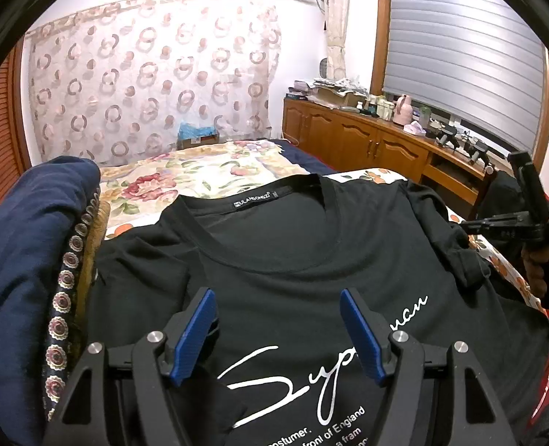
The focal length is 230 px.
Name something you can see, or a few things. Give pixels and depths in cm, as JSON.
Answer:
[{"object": "black T-shirt", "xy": [299, 253], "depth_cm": 21.6}, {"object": "wooden cabinet", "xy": [372, 139], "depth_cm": 132.5}]

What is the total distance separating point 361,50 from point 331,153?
1.086 metres

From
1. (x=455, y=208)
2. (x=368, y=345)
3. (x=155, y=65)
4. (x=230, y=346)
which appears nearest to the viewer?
(x=368, y=345)

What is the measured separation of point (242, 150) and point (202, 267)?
1.166 m

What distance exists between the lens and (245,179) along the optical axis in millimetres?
961

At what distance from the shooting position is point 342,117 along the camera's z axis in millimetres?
1487

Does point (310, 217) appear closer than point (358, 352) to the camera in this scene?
No

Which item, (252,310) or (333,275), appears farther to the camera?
(333,275)

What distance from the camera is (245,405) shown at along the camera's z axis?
0.322 feet

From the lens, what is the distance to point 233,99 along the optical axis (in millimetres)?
1773

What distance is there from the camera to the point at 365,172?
0.403 meters

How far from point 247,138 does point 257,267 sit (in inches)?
79.81

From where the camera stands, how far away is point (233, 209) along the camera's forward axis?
26.5 centimetres

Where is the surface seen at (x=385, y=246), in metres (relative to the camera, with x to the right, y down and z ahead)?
(0.121, 0.025, 0.224)

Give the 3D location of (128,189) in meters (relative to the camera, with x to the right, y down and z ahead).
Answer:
(-0.661, -0.160, 0.861)

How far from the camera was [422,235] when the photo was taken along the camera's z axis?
0.244 metres

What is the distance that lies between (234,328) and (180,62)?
1.998 m

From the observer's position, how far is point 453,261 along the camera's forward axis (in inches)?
8.00
